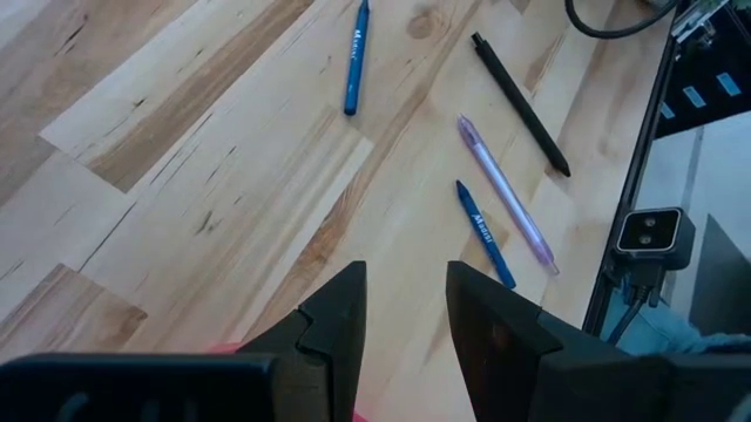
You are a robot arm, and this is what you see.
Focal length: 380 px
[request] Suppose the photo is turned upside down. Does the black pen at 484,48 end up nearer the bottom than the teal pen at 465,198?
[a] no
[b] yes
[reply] [b] yes
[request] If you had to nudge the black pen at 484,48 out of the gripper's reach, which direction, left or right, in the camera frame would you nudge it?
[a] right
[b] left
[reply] [a] right
